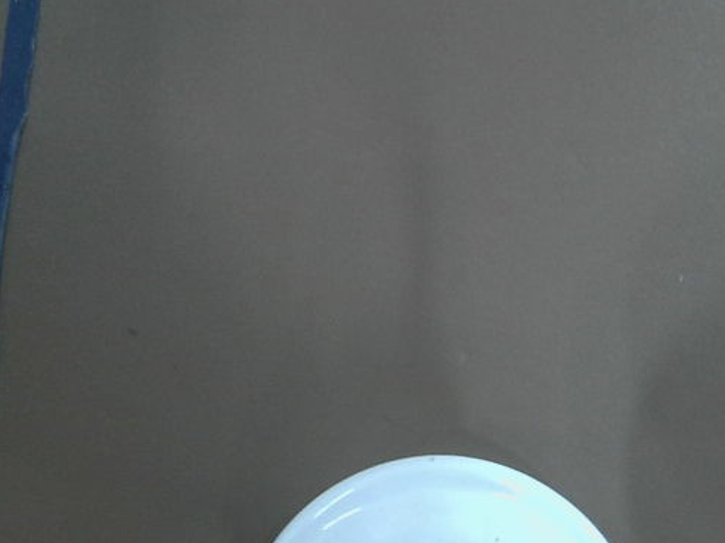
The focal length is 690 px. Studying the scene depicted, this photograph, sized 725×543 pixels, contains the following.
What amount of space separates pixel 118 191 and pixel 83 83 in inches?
1.37

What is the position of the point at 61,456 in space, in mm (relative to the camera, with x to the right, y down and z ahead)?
(-87, 54, 203)

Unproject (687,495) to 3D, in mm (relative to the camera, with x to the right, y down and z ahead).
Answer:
(92, 63, 188)

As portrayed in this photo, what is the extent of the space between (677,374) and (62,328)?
17.8 cm

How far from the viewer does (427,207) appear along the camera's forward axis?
200 millimetres

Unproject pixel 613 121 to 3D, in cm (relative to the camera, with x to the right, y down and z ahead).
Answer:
(7.3, -4.4, 19.8)

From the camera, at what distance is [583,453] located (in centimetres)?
19.1

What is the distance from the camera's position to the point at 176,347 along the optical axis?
0.664 feet

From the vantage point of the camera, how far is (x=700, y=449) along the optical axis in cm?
18.9

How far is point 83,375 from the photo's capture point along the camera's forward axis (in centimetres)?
20.4

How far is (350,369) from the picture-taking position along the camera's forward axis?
19.8 cm

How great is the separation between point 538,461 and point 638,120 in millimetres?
103

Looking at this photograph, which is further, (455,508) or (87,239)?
(87,239)

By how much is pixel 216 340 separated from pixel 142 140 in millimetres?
63

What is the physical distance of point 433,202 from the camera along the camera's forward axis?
0.655ft

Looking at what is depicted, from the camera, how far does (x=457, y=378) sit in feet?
0.641

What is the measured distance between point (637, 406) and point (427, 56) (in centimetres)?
11.9

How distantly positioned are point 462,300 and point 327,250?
0.042m

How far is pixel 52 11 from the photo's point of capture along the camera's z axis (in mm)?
213
